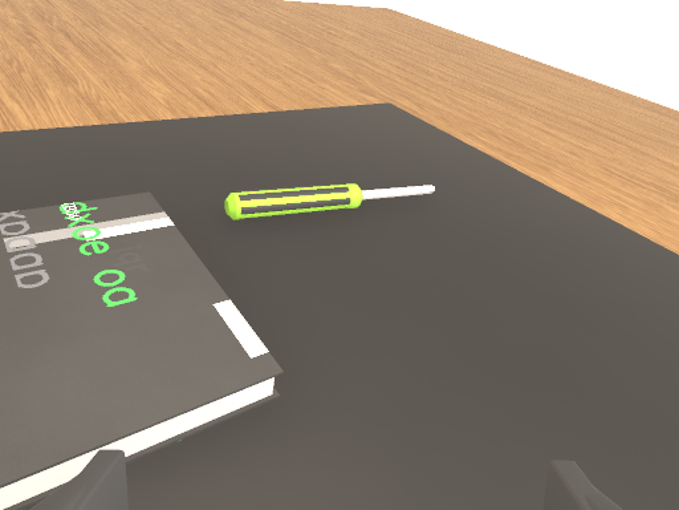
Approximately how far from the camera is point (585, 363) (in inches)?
8.02

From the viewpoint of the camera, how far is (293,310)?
20.0 centimetres

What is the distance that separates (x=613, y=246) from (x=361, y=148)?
0.572ft

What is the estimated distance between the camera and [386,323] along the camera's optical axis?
0.20 metres

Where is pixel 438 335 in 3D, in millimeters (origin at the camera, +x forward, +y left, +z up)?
(202, -40, -33)

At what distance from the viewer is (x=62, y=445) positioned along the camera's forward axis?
0.12 metres

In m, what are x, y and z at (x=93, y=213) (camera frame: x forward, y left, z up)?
(0.210, 0.104, 0.018)

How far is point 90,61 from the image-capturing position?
2.39 m

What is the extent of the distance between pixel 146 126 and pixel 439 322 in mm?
231

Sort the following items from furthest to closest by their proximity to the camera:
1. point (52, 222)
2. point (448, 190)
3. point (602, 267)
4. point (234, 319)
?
point (448, 190) > point (602, 267) > point (52, 222) > point (234, 319)

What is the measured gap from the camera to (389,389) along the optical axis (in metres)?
0.17

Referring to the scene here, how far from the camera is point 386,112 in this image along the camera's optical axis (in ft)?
1.43

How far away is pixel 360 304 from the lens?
21.0cm

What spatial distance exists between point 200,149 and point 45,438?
8.48 inches

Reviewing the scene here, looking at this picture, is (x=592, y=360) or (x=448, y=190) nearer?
(x=592, y=360)

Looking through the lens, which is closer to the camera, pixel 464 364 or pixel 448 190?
pixel 464 364

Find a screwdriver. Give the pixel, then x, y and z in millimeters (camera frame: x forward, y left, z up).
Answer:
(307, 199), at (255, 17, 28)

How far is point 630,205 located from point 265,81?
1.82 m
